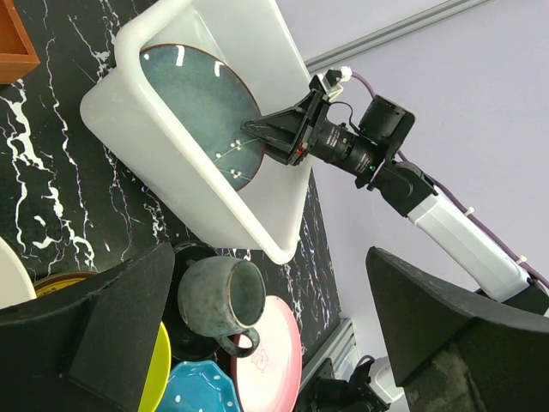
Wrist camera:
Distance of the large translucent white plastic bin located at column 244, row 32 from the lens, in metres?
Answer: 0.570 m or so.
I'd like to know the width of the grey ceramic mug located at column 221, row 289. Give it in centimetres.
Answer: 10.4 cm, roughly.
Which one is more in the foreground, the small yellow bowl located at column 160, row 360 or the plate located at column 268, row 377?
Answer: Going with the small yellow bowl.
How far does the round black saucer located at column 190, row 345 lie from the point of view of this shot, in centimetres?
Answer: 40.0 cm or so.
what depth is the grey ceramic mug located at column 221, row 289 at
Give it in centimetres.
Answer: Maybe 36.4 cm.
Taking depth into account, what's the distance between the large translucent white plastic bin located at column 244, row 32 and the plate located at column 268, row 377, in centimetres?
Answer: It's about 58.2 cm.
